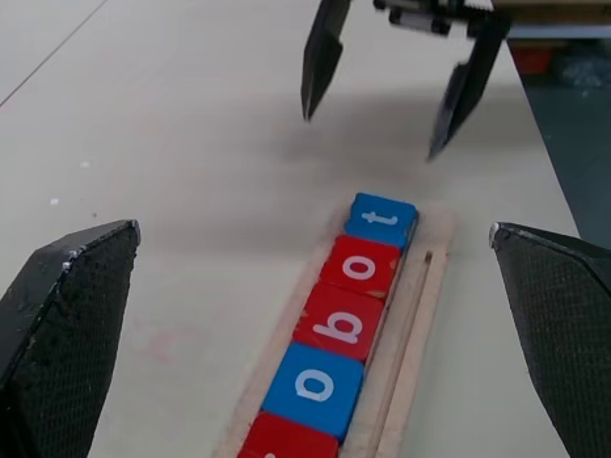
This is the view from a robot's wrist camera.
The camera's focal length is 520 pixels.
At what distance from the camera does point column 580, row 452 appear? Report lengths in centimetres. 8.0cm
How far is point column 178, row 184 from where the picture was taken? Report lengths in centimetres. 28.4cm
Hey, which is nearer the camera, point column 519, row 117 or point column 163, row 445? point column 163, row 445
